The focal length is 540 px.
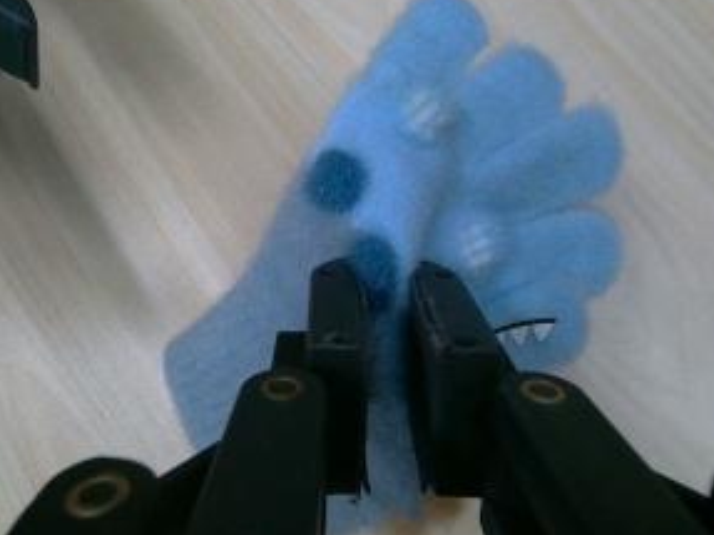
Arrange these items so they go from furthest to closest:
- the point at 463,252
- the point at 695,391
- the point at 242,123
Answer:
the point at 242,123
the point at 695,391
the point at 463,252

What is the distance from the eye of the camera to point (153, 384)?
6.68 inches

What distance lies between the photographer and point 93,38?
191 millimetres

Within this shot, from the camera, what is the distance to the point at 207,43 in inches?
7.40

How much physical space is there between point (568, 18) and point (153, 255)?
0.159 metres

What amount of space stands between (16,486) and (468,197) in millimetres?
168

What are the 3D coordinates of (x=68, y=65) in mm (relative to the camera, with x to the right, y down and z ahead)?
(-106, -74, 190)

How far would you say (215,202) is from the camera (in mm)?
178

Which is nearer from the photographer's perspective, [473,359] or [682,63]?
[473,359]

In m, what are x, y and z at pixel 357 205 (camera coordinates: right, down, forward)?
(0.000, -0.010, 0.087)

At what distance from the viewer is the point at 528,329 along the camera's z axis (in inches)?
5.66

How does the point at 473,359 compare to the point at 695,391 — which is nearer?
the point at 473,359

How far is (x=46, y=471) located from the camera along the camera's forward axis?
16.7 cm

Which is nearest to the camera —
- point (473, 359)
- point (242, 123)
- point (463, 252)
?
point (473, 359)

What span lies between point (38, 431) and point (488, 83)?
0.555 feet

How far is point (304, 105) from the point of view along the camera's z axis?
7.16 inches

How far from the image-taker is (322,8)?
18.7cm

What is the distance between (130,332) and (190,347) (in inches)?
0.88

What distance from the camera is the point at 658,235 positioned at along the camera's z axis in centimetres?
16.9

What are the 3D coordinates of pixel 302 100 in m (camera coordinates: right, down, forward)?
(-0.019, -0.057, 0.182)

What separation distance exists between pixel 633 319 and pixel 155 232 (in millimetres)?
153

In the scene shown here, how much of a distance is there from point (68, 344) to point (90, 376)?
1.4cm
